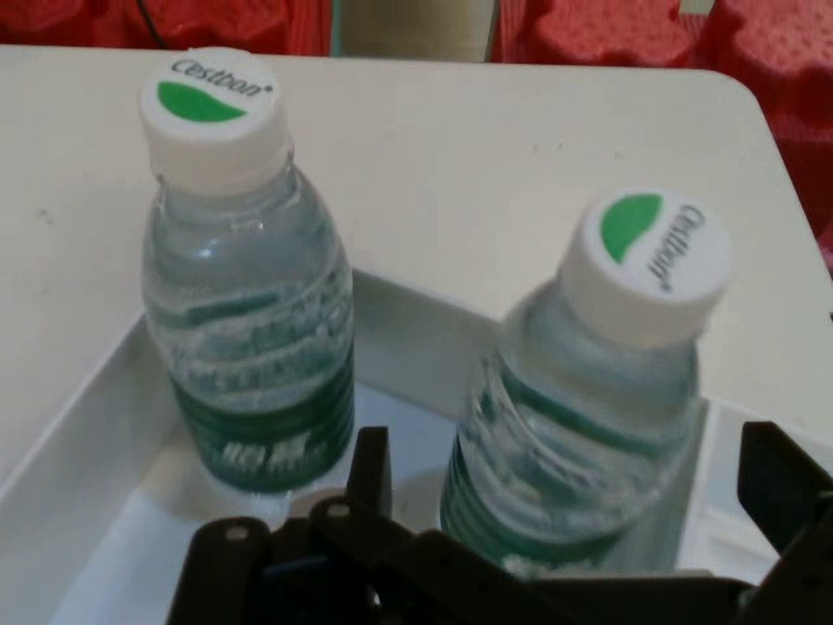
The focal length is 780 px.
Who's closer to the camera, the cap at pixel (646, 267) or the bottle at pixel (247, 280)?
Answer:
The cap
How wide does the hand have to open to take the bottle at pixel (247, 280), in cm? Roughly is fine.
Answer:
5 cm
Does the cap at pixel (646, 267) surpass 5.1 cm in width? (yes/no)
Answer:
No
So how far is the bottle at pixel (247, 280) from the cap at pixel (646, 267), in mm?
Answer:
95 mm
